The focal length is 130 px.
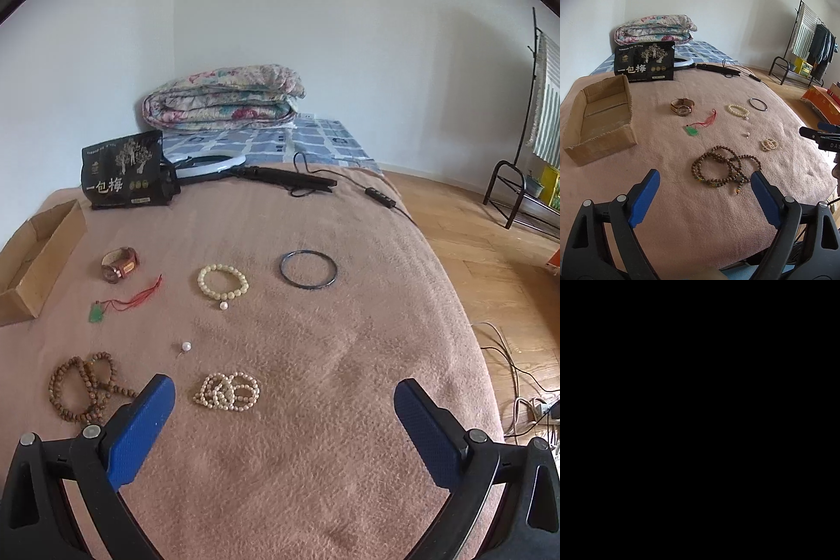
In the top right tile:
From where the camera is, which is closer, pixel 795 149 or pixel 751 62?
pixel 795 149

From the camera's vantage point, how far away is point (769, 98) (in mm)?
465

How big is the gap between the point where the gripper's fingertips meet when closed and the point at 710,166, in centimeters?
11.9

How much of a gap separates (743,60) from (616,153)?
210.6 cm

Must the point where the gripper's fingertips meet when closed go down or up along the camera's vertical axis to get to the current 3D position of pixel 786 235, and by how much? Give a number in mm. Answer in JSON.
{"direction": "down", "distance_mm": 17}

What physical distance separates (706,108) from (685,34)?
104.1 centimetres

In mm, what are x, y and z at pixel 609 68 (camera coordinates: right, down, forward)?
(-546, -423, 570)

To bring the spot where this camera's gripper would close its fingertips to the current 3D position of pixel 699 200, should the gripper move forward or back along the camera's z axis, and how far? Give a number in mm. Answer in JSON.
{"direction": "forward", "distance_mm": 73}

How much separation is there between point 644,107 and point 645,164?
0.178 meters

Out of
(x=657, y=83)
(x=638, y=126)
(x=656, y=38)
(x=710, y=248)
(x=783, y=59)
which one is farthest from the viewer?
(x=783, y=59)

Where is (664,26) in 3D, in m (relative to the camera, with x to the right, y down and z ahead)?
(-0.310, -0.956, 0.789)

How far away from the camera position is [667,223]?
17.1 cm

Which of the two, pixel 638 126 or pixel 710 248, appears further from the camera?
pixel 638 126

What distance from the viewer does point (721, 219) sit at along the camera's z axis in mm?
185

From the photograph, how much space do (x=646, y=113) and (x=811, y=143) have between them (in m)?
0.522

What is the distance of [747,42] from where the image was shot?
4.790 feet

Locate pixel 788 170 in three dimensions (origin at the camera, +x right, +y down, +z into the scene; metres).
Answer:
(0.210, 0.074, 0.258)

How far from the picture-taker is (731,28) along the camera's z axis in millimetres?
1263

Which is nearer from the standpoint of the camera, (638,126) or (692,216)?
(692,216)

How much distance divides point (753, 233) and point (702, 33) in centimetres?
186.8

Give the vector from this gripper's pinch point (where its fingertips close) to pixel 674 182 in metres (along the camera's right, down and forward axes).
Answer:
(-0.049, 0.042, 0.088)

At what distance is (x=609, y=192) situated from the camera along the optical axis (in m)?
0.183

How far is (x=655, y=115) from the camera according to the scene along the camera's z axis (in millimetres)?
318

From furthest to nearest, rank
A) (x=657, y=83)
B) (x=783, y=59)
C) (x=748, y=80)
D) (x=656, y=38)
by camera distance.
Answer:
(x=783, y=59), (x=656, y=38), (x=748, y=80), (x=657, y=83)

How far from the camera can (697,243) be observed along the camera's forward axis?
0.510ft

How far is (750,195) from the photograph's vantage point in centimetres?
21.7

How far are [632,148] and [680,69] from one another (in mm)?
430
